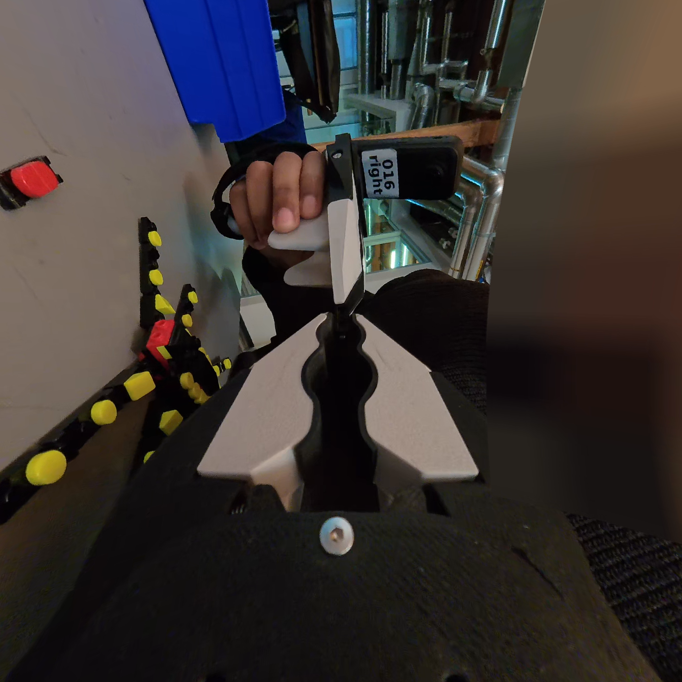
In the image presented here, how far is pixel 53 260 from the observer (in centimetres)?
9.6

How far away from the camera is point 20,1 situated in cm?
10.7

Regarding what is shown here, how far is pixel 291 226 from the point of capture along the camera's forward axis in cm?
18.4

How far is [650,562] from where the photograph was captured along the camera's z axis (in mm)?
146

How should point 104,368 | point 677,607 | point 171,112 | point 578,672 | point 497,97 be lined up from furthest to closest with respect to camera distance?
point 497,97 > point 171,112 > point 677,607 > point 104,368 > point 578,672

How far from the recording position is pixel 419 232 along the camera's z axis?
3836 mm

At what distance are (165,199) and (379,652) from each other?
0.249 meters

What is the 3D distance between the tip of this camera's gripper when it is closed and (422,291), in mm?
209

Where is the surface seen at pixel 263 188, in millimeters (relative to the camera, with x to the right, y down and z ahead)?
(-56, -110, 207)

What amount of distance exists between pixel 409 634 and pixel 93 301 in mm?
139

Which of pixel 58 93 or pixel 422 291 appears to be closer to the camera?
pixel 58 93

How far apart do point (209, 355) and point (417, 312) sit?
20.7cm

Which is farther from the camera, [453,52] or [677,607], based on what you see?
[453,52]

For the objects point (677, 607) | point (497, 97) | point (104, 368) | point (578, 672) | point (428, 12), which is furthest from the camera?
point (428, 12)

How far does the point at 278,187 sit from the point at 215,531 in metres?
0.198

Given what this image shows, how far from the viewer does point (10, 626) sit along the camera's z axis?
64 mm

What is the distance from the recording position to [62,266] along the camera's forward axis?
0.327ft

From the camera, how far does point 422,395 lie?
8.4 cm

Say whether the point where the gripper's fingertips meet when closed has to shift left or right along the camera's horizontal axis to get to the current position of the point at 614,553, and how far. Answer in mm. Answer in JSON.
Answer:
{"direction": "right", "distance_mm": 145}

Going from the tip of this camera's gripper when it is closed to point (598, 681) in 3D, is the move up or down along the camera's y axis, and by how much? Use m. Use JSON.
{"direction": "down", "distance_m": 0.058}

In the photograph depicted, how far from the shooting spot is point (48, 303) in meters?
0.091

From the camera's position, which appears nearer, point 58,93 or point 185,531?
point 185,531

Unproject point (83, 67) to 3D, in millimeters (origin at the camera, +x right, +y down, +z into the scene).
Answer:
(-123, -131, 137)

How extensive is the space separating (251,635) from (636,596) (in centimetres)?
20.5

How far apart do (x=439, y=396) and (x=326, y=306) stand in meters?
0.281

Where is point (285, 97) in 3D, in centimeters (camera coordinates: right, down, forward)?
(-39.2, -172.4, 202.9)

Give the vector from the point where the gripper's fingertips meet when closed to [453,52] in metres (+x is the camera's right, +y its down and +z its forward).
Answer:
(1.299, -3.317, 3.154)
